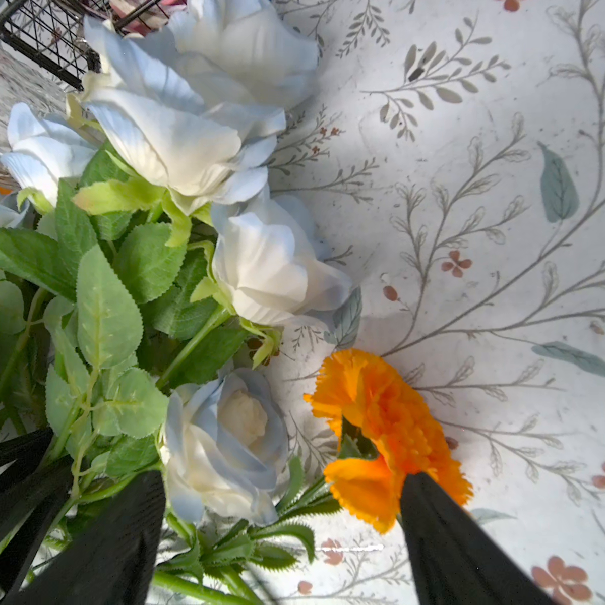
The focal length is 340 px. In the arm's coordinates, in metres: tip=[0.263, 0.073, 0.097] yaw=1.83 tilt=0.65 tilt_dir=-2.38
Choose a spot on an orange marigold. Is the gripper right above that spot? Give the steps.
Orange marigold: at (386, 419)
Going straight down, the gripper lands at: (336, 427)
Offset right in the picture ≈ 0.023 m
Offset up in the picture ≈ 0.009 m
Picture right, in the arm's axes = (cos(yaw), sin(yaw)) = (cos(1.83), sin(1.83)) = (-0.256, 0.967)
Picture up, in the arm's axes = (-sin(yaw), cos(yaw)) = (-0.967, -0.256)
Move = offset right · picture right + offset up · picture up = 0.023 · (-0.256, 0.967) + 0.009 · (-0.967, -0.256) = (-0.015, 0.020) m
New position = tip + move = (0.263, 0.073) + (-0.015, 0.020) = (0.248, 0.093) m
Distance to move = √((-0.015)² + 0.020²) = 0.025 m
Lined up (within 0.02 m)? 0.025 ≥ 0.02, so no
